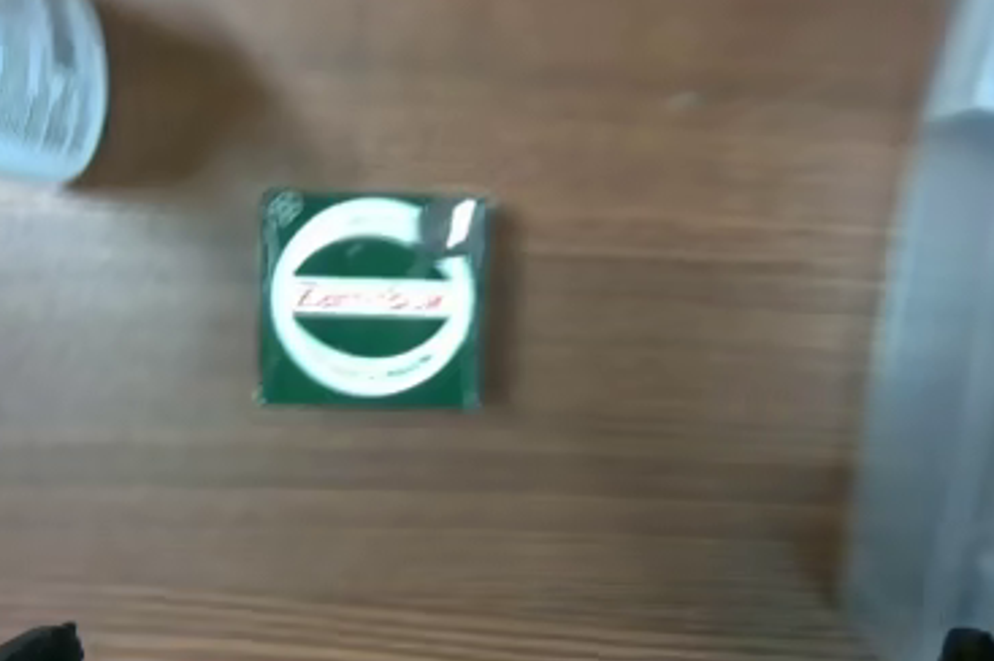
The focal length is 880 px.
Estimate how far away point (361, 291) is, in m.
0.252
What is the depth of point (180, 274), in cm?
27.4
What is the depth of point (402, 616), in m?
0.290
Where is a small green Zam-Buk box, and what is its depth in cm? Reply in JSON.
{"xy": [369, 256], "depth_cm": 25.1}
